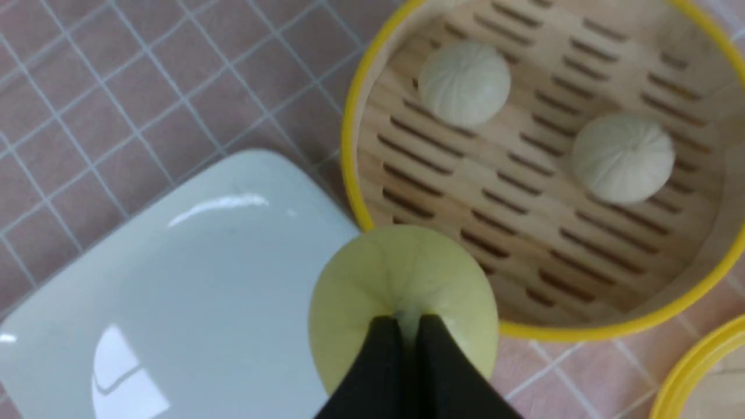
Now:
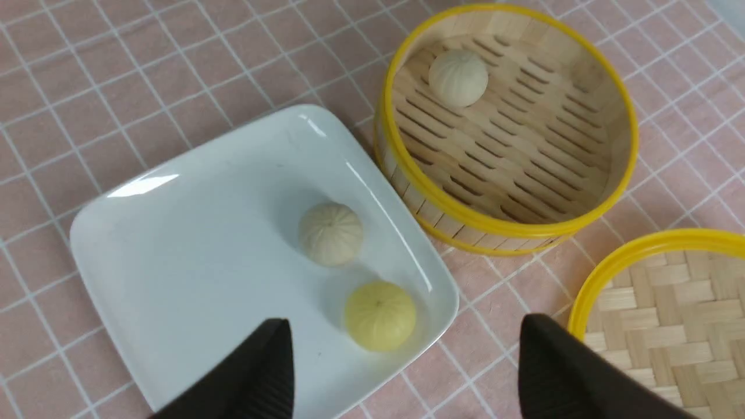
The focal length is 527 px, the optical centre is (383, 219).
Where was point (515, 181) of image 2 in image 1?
[563, 230]
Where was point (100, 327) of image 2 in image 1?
out of view
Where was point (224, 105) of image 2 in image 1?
[159, 152]
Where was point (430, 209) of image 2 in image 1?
hidden
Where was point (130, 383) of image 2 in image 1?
out of view
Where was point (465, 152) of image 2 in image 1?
[483, 191]
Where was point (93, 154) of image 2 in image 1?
[20, 237]
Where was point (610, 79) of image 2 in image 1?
[722, 47]
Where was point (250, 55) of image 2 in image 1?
[186, 73]
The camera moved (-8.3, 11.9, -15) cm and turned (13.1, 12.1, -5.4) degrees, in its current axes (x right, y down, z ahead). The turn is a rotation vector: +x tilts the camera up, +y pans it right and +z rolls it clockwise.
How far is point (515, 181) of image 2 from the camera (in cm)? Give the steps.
Same point in image 1: (563, 230)
Lens distortion: small
Without the rotation = (563, 230) rotated by (-13.1, -12.1, 5.4) degrees = (442, 362)
Parallax in y = 362 - 181 = 181 px
Pixels from centre = 362 - 219 = 143 px
Depth = (focal length * move down - pixels from centre * move ahead) / parallax = (527 * 11.9 - 143 * (-15)) / 181 = (6271.3 - (-2145)) / 181 = 8416.3 / 181 = 46.5 cm
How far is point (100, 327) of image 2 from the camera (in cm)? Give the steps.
Same point in image 1: out of view, so can't triangulate
Estimated depth: about 39.7 cm
